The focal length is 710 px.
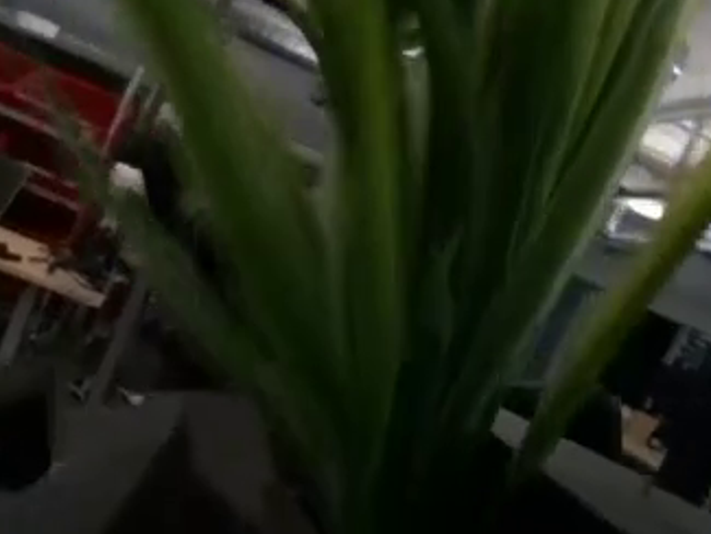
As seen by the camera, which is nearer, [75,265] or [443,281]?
[443,281]

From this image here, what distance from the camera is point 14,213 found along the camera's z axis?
333.6cm

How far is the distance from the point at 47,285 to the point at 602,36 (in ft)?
8.753

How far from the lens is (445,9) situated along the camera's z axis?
8.1cm

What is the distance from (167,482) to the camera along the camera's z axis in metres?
0.087

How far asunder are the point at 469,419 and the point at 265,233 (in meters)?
0.034

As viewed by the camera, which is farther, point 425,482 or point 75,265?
point 75,265

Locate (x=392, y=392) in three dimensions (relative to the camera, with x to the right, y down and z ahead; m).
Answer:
(0.004, 0.015, 0.087)

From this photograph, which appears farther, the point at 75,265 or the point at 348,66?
the point at 75,265

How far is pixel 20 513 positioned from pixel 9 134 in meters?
3.900

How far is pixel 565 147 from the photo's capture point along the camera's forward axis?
86 mm

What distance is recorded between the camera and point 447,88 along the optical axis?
0.082 meters

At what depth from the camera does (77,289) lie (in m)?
2.569

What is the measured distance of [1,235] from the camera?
2.794 metres

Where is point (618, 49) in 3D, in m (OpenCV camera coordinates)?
(0.029, -0.024, 0.085)

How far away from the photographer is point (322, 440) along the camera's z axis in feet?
0.291

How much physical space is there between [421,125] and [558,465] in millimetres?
41

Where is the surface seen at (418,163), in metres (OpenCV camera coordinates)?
(0.007, -0.012, 0.084)

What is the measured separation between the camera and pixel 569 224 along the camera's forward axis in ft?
0.280

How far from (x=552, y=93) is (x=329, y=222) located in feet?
0.093

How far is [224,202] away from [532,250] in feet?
0.119
